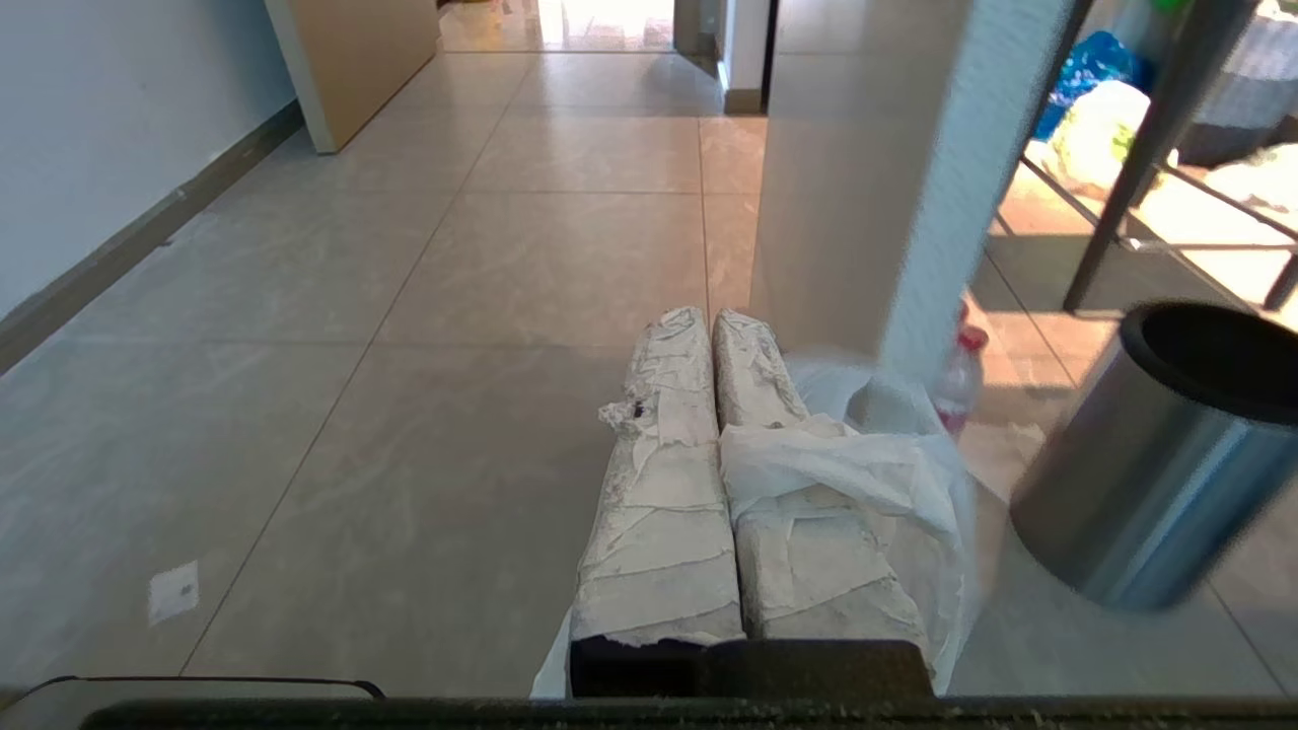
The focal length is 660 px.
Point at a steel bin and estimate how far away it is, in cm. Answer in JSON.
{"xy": [1145, 487], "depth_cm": 69.7}
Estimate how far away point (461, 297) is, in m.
1.31
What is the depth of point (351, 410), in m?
1.06
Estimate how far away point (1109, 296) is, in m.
1.29
